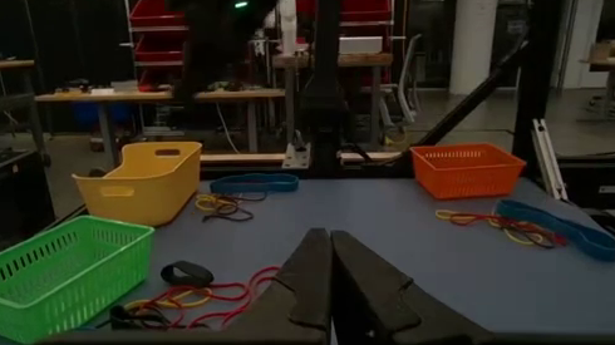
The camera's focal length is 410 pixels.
Q1. How far away is the green basket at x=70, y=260 from the hand's fingertips (cm)?
A1. 44.7 centimetres

